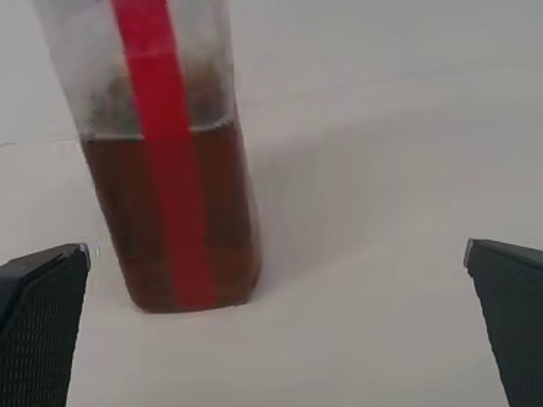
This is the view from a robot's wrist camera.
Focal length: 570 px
The point at column 139, row 283 lies at roughly 19 centimetres from the camera.
Measured from the camera, the point at column 120, row 29 is 15 centimetres away.
Of the point at column 194, row 322 and the point at column 500, row 287, the camera is closer to the point at column 500, row 287.
Weighing the point at column 195, row 318 against the point at column 127, row 121 for camera distance, the nearer is the point at column 127, row 121.
The range from the camera to the point at column 340, row 269 is 20 centimetres.
Taking depth into account, the point at column 127, row 121 and the point at column 340, row 269 are 9 centimetres apart.
